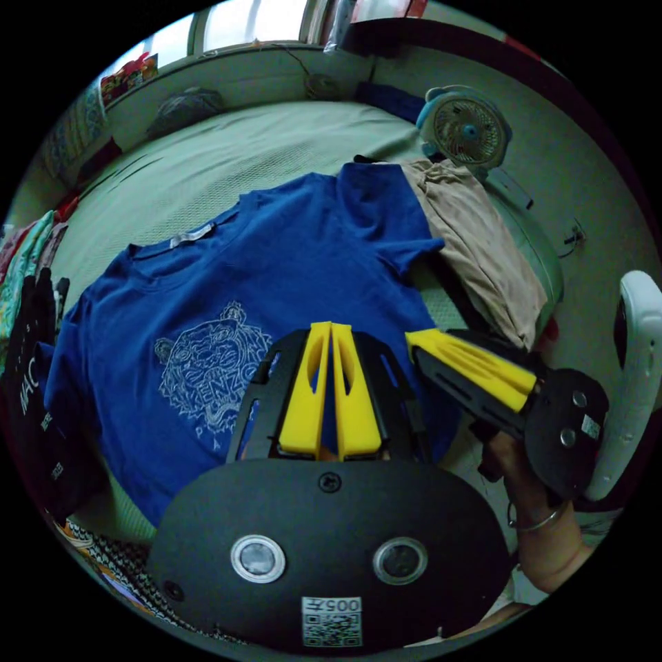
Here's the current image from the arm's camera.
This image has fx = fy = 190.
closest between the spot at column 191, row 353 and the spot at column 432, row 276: The spot at column 191, row 353.
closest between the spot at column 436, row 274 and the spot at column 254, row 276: The spot at column 254, row 276.
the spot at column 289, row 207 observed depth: 30 centimeters.
